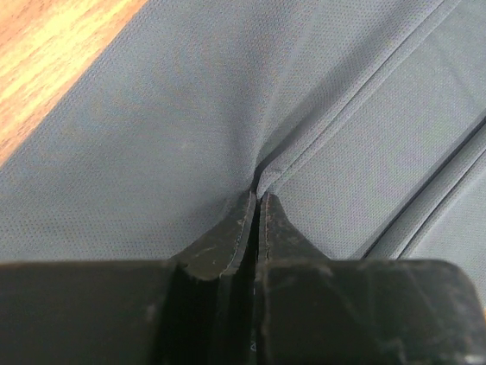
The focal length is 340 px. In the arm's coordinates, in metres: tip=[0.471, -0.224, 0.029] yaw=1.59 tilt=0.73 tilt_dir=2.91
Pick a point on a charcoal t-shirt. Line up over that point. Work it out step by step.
Charcoal t-shirt: at (211, 97)
Going straight down, the gripper lands at: (258, 195)
Gap right in the picture ≈ -0.019 m
Gap up in the picture ≈ 0.044 m
Picture right, in the arm's axes = (cos(yaw), sin(yaw)) = (cos(1.59), sin(1.59)) = (-0.019, 1.000)
Picture up, in the arm's axes = (-sin(yaw), cos(yaw)) = (-1.000, -0.019)
Move = gap right * picture right + gap up * picture up = -0.019 * (-0.019, 1.000) + 0.044 * (-1.000, -0.019) = (-0.044, -0.020) m
Goal = tip + move = (0.471, -0.224) + (-0.044, -0.020) = (0.427, -0.244) m
Length of the move = sqrt((-0.044)^2 + (-0.020)^2) = 0.048 m
Lined up to begin with (within 0.02 m)? 0.048 >= 0.02, so no
